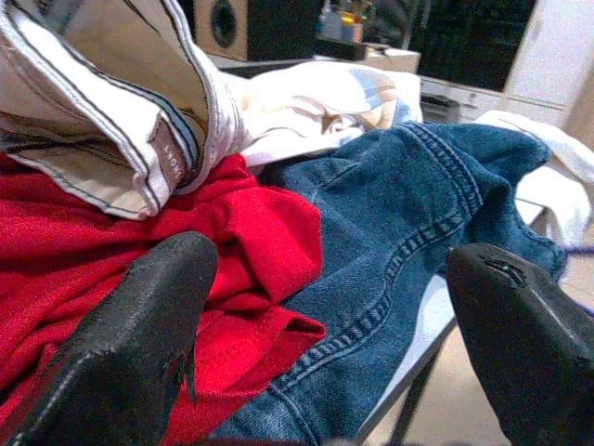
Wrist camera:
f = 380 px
Tell me how far it is between pixel (x=152, y=163) and pixel (x=308, y=86).
(a) 12.9 centimetres (b) 19.4 centimetres
(a)
How far does pixel (x=169, y=317) lie from the point of view of this shot?
(a) 3.6 centimetres (b) 7.0 centimetres (c) 1.0 centimetres (d) 1.9 centimetres
(b)
how far is it pixel (x=187, y=247) to pixel (x=186, y=365)
(a) 23.5 centimetres (b) 5.4 centimetres (c) 11.2 centimetres (d) 2.6 centimetres
(d)
Of pixel (x=163, y=425) and pixel (x=308, y=86), which lies nearer to the camera?
(a) pixel (x=308, y=86) (b) pixel (x=163, y=425)
(b)
Roughly how far is pixel (x=169, y=317) from pixel (x=277, y=178) in the actual scene?
(a) 9.2 centimetres (b) 15.4 centimetres (c) 25.9 centimetres
(b)
Quick sanity check: pixel (x=152, y=163) more than 5 centimetres out from the camera?
(a) Yes (b) No
(a)
Along the viewing direction, how far away is pixel (x=187, y=247)?
(a) 4.1 centimetres (b) 1.9 centimetres (c) 18.0 centimetres (d) 8.6 centimetres
(d)
quick check: pixel (x=186, y=365) or pixel (x=277, y=178) closer to cam?
(a) pixel (x=186, y=365) (b) pixel (x=277, y=178)
(a)
